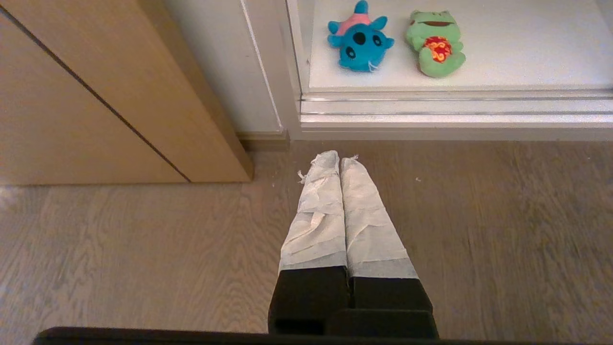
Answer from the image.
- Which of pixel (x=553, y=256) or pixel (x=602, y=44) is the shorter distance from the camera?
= pixel (x=553, y=256)
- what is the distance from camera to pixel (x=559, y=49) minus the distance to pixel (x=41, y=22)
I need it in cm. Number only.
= 44.6
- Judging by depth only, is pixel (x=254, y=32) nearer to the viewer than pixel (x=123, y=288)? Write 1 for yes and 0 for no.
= 1
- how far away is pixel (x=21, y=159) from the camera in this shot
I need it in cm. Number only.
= 69.5
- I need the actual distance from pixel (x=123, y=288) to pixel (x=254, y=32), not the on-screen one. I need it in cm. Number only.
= 66.4
